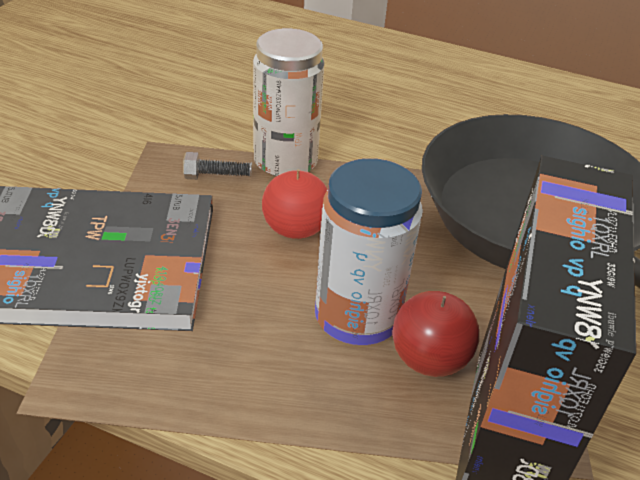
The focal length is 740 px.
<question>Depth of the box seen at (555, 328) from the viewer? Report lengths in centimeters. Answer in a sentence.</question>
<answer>I'd estimate 37 centimetres.</answer>
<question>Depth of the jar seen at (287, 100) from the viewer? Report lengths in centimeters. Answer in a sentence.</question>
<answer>I'd estimate 72 centimetres.</answer>
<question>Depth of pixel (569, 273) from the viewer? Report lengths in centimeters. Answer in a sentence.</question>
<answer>I'd estimate 40 centimetres.</answer>
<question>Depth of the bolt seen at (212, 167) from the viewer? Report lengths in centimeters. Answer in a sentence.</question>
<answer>I'd estimate 77 centimetres.</answer>
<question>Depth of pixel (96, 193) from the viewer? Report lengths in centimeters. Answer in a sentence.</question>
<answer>I'd estimate 72 centimetres.</answer>
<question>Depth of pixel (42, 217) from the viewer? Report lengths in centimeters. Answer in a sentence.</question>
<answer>I'd estimate 69 centimetres.</answer>
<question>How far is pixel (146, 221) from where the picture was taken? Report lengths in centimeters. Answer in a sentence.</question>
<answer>Its depth is about 69 centimetres.</answer>
